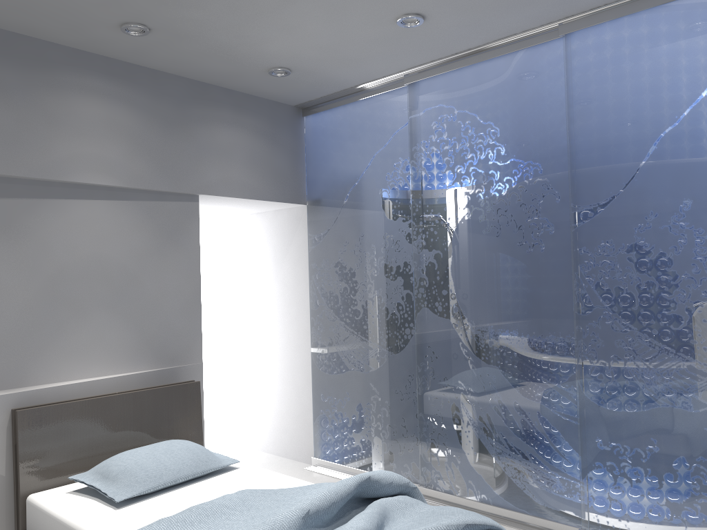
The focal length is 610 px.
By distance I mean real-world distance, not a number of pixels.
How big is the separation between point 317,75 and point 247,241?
176cm

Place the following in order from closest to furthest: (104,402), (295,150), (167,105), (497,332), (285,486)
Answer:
(285,486) → (104,402) → (497,332) → (167,105) → (295,150)

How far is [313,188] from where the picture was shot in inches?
183

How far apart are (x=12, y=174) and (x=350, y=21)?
191 centimetres

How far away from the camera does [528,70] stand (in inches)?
134

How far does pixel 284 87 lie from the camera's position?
4.22 metres

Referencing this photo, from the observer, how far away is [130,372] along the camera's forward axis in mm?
3639

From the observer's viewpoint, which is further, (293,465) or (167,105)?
(293,465)

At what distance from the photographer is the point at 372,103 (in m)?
4.23

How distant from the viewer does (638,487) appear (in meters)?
2.99

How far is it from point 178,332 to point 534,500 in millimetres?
2341

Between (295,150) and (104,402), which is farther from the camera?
(295,150)

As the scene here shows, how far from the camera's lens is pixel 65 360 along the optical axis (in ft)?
11.0

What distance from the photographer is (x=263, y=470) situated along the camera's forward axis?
322 cm

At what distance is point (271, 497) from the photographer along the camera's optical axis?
270 cm

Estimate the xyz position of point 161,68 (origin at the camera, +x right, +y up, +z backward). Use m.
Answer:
(-1.19, 1.21, -3.78)

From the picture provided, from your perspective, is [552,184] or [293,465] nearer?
[552,184]

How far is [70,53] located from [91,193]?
2.54 ft

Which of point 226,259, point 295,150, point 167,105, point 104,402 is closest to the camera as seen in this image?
point 104,402

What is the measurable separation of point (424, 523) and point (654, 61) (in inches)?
93.0

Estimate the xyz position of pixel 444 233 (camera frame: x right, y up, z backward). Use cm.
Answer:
(56, 19, -380)

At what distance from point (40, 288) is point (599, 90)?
10.2 feet

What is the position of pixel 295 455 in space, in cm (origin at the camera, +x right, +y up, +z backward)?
(-46, -150, -483)
